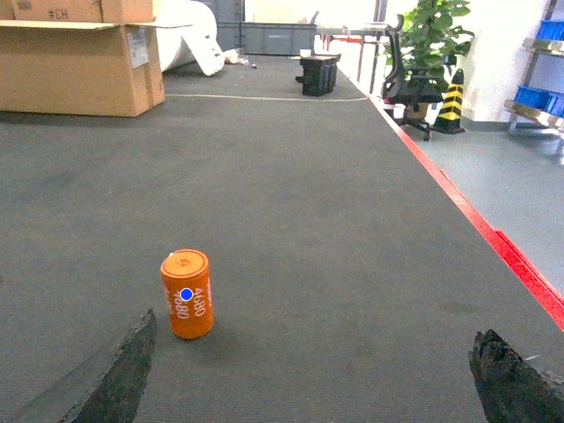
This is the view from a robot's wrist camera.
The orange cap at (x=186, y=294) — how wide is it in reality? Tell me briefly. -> The orange cap at (x=186, y=294) has a width of 42 millimetres.
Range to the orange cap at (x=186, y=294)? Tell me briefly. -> In camera coordinates, the orange cap at (x=186, y=294) has a depth of 359 millimetres.
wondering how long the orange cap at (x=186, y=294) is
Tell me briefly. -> End to end, the orange cap at (x=186, y=294) spans about 92 millimetres.
